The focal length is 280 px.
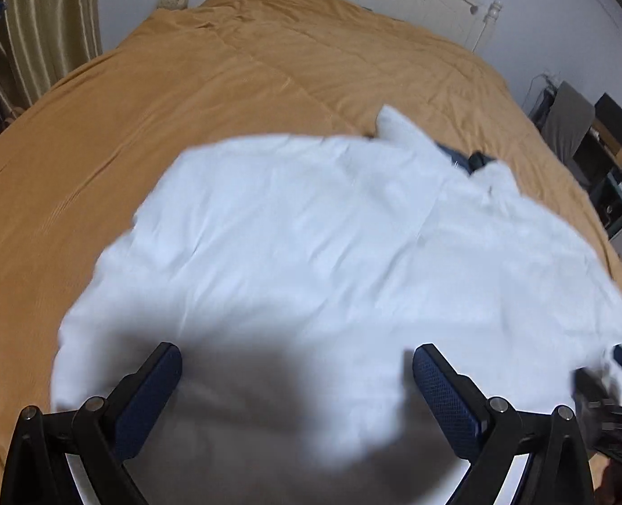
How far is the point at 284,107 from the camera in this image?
273 millimetres

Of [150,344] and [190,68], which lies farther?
[190,68]

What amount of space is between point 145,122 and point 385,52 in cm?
63.9

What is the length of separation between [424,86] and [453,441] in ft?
1.959

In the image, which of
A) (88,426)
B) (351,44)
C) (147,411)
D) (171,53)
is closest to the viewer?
(88,426)

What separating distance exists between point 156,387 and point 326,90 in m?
0.368

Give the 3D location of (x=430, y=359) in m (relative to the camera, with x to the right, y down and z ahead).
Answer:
(0.046, 0.040, 0.094)

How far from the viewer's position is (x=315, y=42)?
490 mm

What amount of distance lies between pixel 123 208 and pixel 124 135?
104 millimetres

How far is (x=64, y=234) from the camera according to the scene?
141mm

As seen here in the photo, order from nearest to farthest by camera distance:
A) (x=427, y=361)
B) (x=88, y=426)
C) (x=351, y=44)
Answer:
1. (x=88, y=426)
2. (x=427, y=361)
3. (x=351, y=44)

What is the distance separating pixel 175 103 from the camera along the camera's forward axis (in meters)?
0.248

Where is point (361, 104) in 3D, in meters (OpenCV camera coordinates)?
(0.067, -0.193, 0.319)

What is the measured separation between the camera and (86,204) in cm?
15.8

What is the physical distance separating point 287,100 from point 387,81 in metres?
0.248

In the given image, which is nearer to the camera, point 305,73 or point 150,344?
point 150,344

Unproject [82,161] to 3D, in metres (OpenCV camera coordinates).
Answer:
(-0.207, -0.088, 0.180)

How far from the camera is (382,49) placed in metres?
0.582

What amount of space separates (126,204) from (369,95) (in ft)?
1.116

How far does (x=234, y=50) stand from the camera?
14.59 inches

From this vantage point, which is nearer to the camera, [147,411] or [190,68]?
[147,411]

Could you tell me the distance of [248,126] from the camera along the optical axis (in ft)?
0.790

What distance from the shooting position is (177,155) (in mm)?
202
